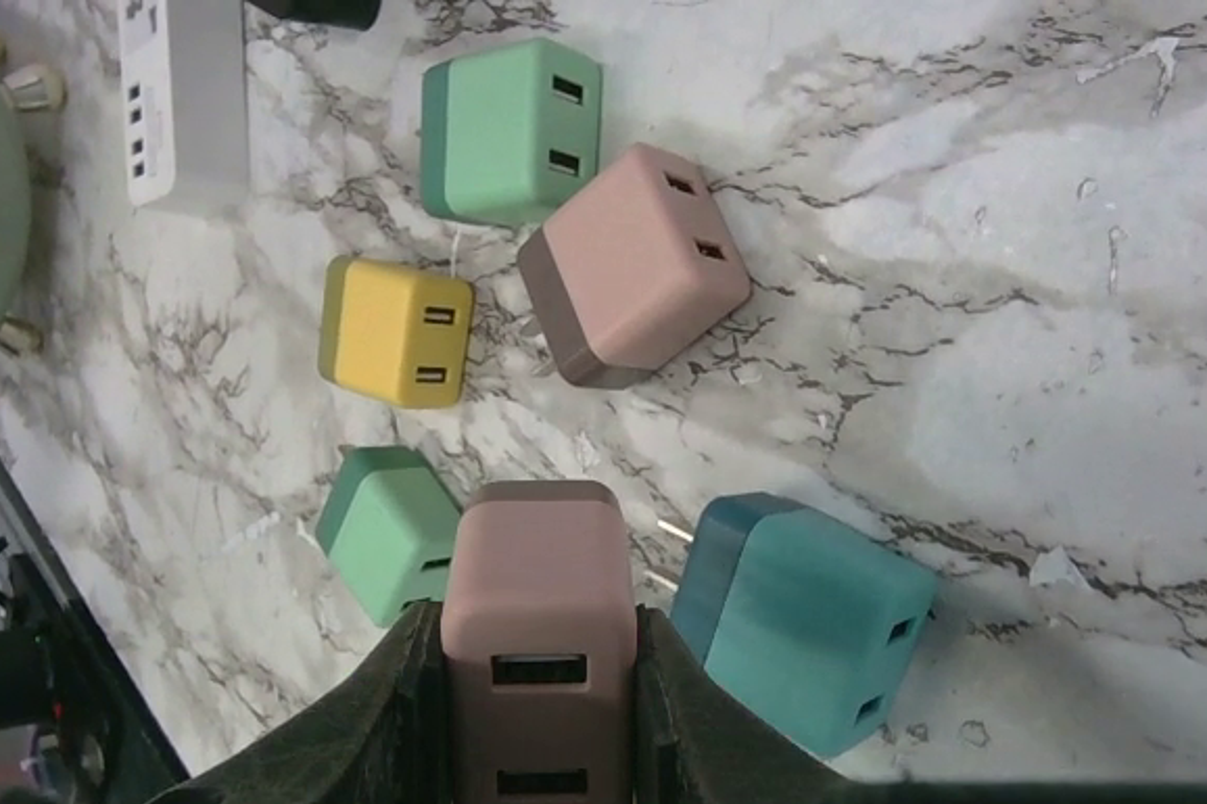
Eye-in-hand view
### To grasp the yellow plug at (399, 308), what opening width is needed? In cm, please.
4.8

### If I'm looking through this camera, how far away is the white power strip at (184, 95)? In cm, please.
35.4

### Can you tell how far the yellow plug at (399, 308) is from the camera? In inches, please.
10.4

